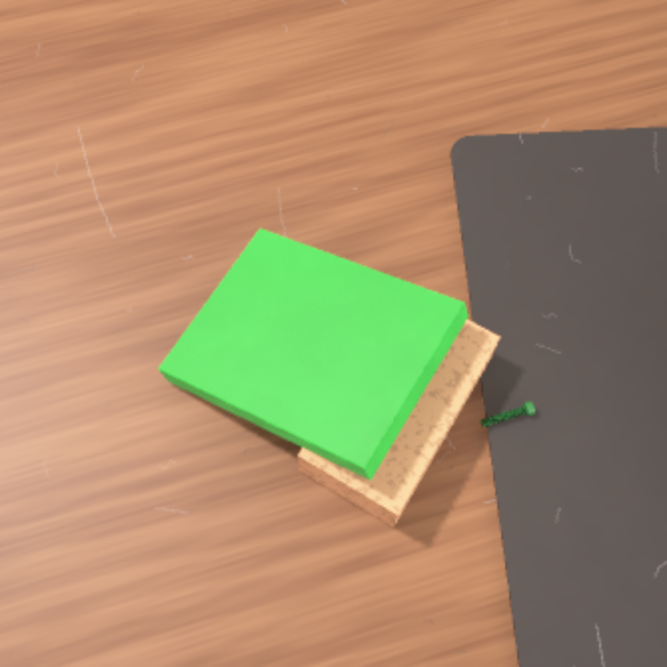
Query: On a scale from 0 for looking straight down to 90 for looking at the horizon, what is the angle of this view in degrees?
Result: Roughly 23 deg
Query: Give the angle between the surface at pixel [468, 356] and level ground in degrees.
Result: Roughly 0 deg
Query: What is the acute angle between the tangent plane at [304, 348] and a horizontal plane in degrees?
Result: Roughly 18 deg
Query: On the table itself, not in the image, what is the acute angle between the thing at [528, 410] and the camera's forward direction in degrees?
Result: Roughly 69 deg
